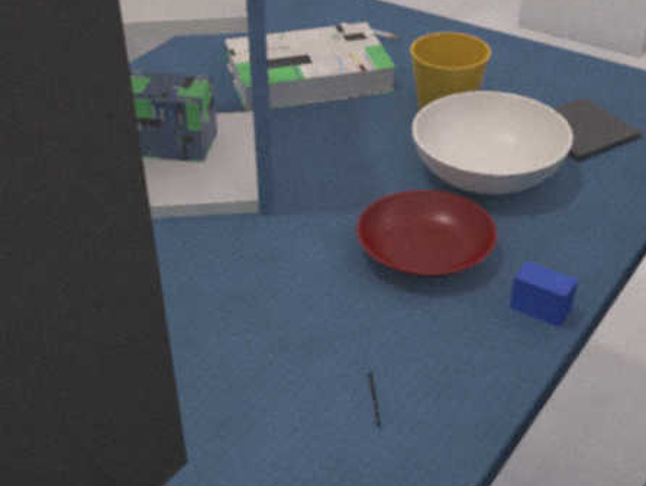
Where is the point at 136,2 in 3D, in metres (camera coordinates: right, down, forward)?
(-0.169, -0.218, 0.905)

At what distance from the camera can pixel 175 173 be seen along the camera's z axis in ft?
3.41

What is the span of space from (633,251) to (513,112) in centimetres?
22.6

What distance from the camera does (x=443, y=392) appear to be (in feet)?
2.64

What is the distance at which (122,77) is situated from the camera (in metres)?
0.45

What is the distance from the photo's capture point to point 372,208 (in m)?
0.97

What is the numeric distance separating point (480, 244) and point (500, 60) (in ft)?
1.33

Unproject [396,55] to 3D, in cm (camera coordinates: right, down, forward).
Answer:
(9.4, -23.9, 127.5)

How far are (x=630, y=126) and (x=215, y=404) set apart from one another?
597mm

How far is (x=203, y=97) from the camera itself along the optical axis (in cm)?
102.8

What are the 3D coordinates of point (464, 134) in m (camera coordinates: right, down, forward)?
(0.156, -0.120, 1.096)

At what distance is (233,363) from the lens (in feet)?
2.73

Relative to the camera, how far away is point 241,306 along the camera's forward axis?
89.1 cm

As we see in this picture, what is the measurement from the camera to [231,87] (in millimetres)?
1213

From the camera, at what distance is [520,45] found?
129.4 cm

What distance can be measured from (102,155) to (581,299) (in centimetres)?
55.9
